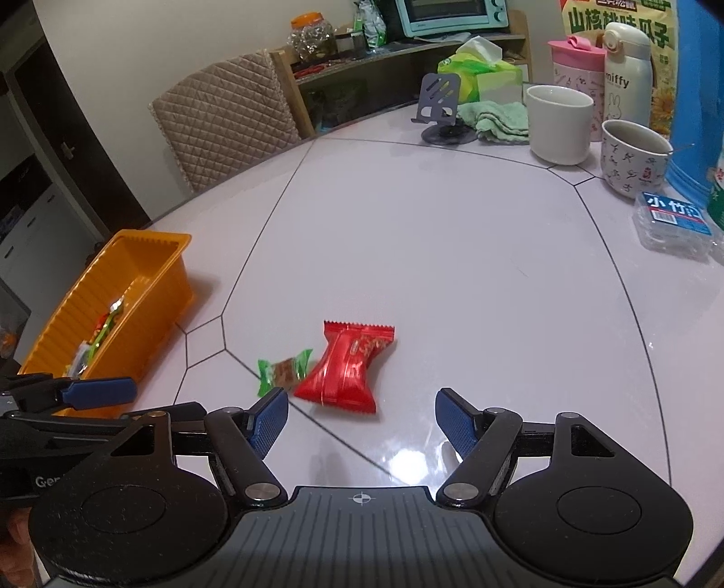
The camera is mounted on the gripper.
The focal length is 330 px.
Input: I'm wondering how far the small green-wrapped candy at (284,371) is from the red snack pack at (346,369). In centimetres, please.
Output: 5.4 centimetres.
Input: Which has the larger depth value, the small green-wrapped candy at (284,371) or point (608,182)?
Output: Point (608,182).
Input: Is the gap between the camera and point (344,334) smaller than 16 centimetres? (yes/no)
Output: No.
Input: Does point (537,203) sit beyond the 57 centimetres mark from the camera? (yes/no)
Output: No.
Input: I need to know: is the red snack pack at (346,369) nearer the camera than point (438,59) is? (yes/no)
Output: Yes.
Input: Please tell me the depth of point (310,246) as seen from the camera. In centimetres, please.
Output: 34.1 centimetres.
